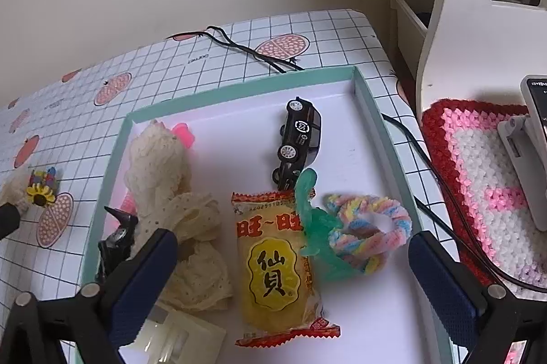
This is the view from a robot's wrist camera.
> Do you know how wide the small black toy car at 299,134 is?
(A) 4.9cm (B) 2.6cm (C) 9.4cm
(B) 2.6cm
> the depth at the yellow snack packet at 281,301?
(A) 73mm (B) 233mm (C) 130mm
(C) 130mm
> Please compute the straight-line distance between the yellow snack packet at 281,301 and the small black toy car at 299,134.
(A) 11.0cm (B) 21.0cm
(A) 11.0cm
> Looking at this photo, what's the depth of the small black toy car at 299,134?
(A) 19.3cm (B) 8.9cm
(A) 19.3cm
